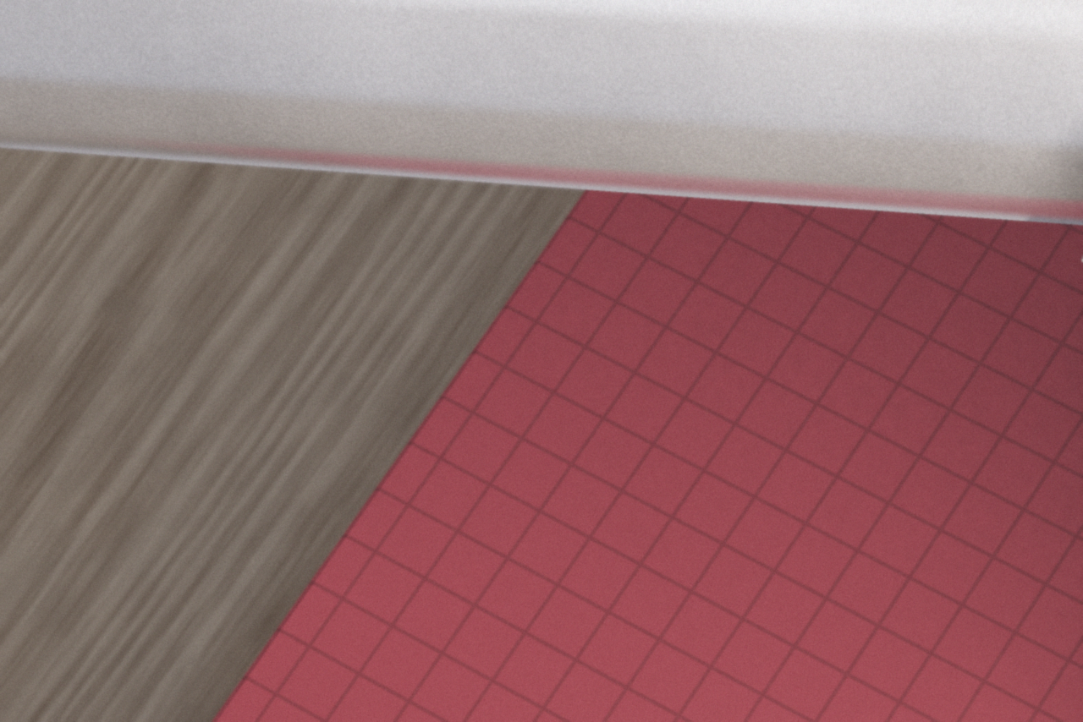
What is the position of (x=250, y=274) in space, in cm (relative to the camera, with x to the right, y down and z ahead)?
(-13.9, -4.1, 231.4)

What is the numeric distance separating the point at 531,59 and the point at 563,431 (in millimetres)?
474

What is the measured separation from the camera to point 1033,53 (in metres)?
0.845

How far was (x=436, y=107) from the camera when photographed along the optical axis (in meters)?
0.893

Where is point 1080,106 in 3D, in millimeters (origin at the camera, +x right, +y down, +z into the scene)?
(94, -44, 847)

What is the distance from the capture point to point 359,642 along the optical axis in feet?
4.343

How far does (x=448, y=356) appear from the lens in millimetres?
2281

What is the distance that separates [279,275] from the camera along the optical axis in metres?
2.312

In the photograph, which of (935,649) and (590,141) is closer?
(590,141)

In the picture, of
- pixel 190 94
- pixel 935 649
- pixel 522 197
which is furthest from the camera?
pixel 522 197

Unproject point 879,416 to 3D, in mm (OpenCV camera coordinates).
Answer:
(93, 15, 1338)

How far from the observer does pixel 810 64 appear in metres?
0.861

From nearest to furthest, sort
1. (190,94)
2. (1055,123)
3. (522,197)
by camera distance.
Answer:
(1055,123)
(190,94)
(522,197)

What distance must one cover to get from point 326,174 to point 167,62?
1431 millimetres

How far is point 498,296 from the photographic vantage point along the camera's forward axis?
229.3 cm

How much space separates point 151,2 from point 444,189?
1.423 metres

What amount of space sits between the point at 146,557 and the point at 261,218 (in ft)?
0.602

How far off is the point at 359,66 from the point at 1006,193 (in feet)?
0.397

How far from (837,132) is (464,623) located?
47.5 centimetres

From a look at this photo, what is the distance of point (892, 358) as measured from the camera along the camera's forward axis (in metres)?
1.346

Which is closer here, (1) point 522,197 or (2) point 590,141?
(2) point 590,141

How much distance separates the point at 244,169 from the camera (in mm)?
2341
